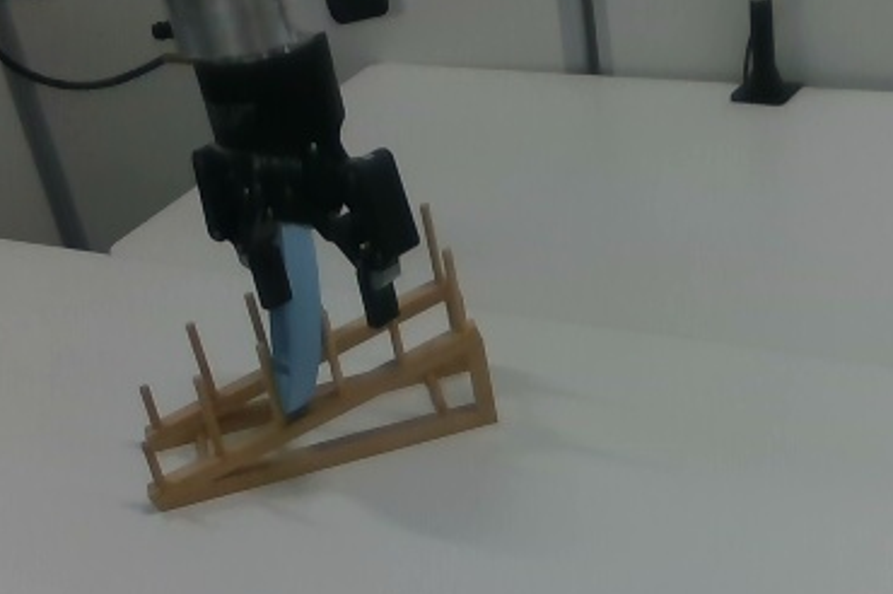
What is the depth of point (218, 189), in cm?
88.0
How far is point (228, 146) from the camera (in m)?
0.812
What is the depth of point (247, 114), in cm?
79.5
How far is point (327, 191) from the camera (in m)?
0.823
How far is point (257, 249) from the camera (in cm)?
89.3
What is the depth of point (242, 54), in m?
0.786
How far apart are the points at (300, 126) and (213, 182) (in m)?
0.100
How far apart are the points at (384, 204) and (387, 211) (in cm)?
0.4
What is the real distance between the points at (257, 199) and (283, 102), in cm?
7.5
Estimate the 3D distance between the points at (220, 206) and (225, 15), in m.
0.150
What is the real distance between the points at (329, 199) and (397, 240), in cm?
4.6
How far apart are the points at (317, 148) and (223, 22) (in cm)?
8.5
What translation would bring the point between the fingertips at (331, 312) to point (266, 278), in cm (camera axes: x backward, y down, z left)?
-1.3, -2.1, 4.2
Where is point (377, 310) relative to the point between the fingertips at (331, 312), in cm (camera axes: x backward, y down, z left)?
3.9, 0.1, -3.2
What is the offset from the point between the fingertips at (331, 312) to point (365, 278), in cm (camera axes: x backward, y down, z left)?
5.1, -1.6, -2.7
